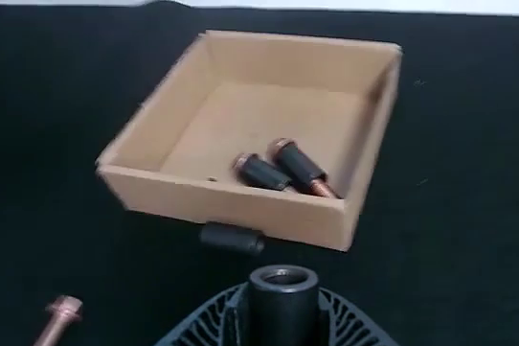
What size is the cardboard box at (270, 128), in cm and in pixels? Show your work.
Actual span: about 16.9 cm
Edges: (144, 104), (379, 149)
Span in pixels = sqrt((379 - 144)^2 + (149 - 104)^2) = 239 px
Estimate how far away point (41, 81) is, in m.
0.425
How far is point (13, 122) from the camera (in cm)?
38.7
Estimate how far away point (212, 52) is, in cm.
35.6
